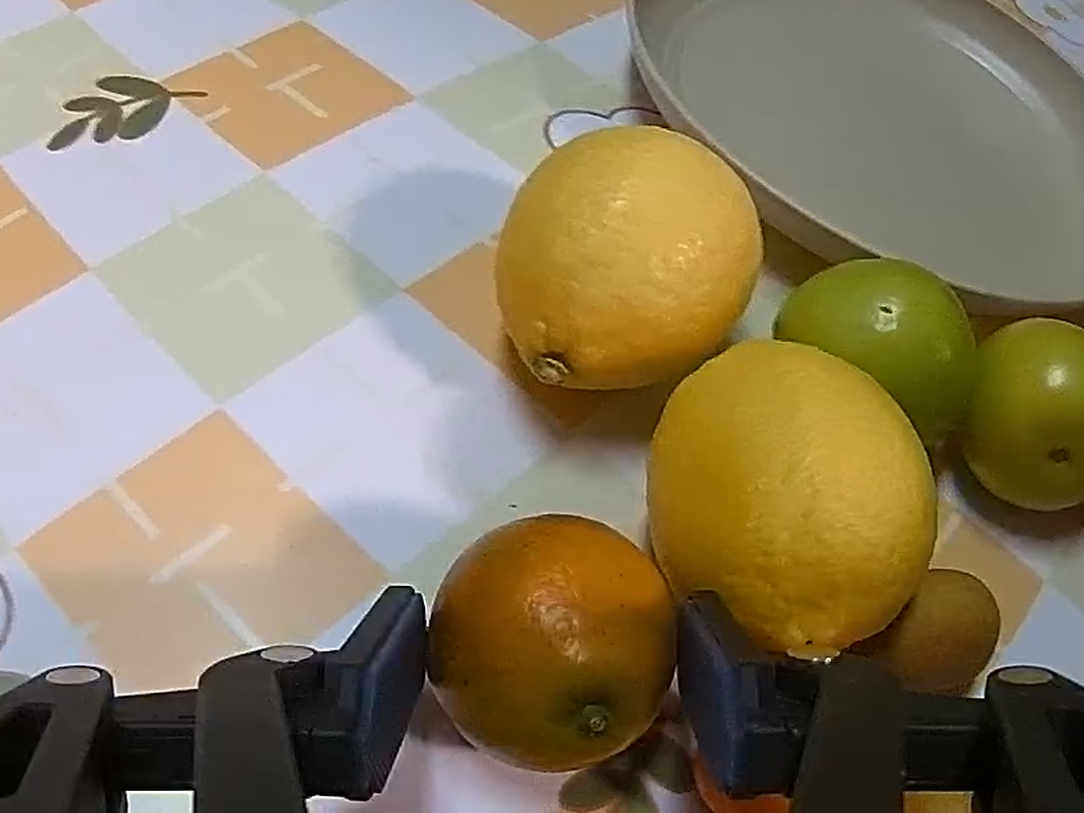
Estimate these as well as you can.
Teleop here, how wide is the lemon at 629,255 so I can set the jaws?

57 mm

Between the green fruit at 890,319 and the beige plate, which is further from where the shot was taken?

the beige plate

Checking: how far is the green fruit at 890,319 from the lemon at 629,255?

63 mm

